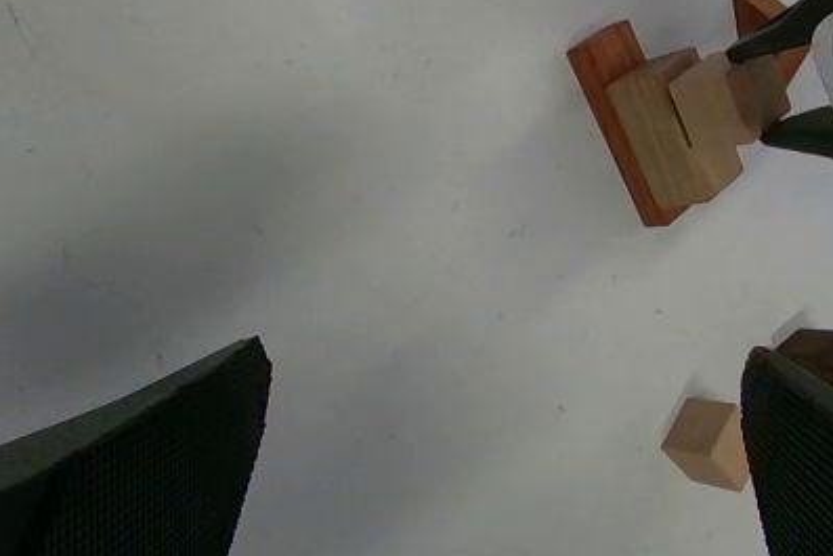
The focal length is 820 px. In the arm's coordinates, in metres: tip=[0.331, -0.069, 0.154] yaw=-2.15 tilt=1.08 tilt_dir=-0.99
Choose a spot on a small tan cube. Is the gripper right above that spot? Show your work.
Small tan cube: pixel (706, 441)
Going straight down, the gripper lands at: (246, 337)
Gap right in the picture ~ 0.201 m
Gap up in the picture ~ -0.049 m
Picture right, in the arm's axes = (cos(yaw), sin(yaw)) = (cos(-2.15), sin(-2.15)) = (-0.547, -0.837)
Picture up, in the arm's axes = (-sin(yaw), cos(yaw)) = (0.837, -0.547)
Move = gap right * picture right + gap up * picture up = 0.201 * (-0.547, -0.837) + (-0.049) * (0.837, -0.547) = (-0.151, -0.141) m
Target = tip + move = (0.331, -0.069) + (-0.151, -0.141) = (0.180, -0.210) m
Length of the move = sqrt((-0.151)**2 + (-0.141)**2) = 0.207 m
Lined up (within 0.02 m)? 0.207 >= 0.02, so no
